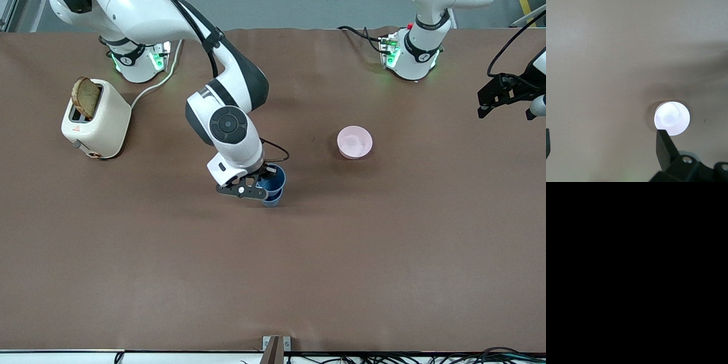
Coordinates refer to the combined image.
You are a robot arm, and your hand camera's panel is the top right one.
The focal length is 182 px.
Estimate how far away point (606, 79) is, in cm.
62.7
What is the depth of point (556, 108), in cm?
64.3
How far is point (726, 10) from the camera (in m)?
0.591
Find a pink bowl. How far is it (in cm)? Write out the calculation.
Pixel: (671, 118)
Opposite edges: (654, 118), (690, 118)
Span in pixels = 690 - 654 = 36 px
True span ≈ 12.3 cm
Depth = focal length × true span / span in pixels = 182 × 12.3 / 36 = 62.2 cm
